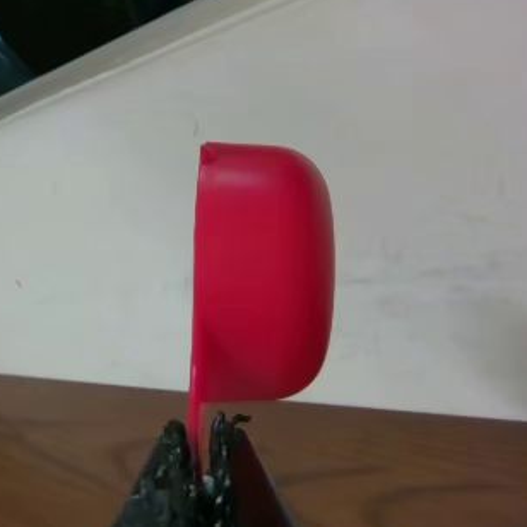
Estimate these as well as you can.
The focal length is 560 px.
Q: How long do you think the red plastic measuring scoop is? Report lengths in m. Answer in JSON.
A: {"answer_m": 0.05}
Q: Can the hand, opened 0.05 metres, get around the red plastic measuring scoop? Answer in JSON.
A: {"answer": true}
